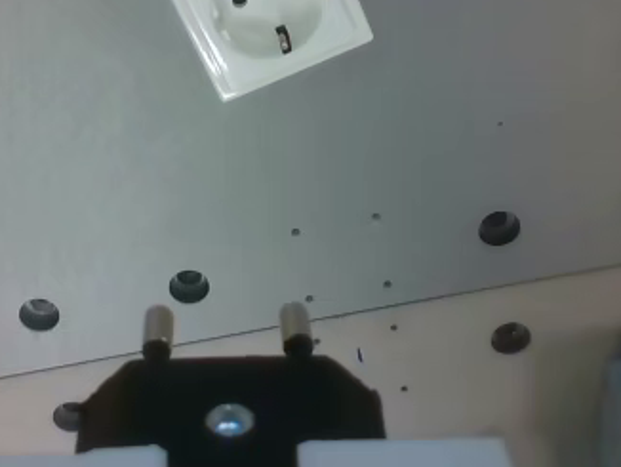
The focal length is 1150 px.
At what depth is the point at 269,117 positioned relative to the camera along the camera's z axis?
479 mm

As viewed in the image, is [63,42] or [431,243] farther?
[431,243]

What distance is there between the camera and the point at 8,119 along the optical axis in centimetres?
47.2

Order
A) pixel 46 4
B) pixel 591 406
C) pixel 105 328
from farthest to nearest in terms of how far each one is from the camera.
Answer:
pixel 591 406 > pixel 105 328 > pixel 46 4

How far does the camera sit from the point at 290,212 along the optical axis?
50.3cm

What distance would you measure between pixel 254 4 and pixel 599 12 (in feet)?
0.462

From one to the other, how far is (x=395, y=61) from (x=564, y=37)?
6.7 centimetres

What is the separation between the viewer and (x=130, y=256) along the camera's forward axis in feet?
1.669

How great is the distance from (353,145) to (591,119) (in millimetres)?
98

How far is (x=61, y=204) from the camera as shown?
49.4cm

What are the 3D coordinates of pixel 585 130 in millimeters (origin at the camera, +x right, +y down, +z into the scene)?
(113, -43, 492)

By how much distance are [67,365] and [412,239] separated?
0.556 ft

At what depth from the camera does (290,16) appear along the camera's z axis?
42.3cm

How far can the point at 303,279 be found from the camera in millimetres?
521

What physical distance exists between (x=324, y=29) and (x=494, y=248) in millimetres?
153

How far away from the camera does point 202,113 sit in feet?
1.562

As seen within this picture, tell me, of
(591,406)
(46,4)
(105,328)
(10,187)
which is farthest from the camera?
(591,406)

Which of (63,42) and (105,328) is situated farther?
(105,328)

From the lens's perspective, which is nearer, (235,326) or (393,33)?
(393,33)

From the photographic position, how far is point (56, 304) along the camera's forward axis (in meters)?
0.519

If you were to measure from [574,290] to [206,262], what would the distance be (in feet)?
0.539

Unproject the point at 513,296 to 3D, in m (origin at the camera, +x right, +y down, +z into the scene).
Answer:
(0.090, 0.028, 0.533)

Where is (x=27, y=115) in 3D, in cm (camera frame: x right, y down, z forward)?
(-11.7, -4.9, 47.2)
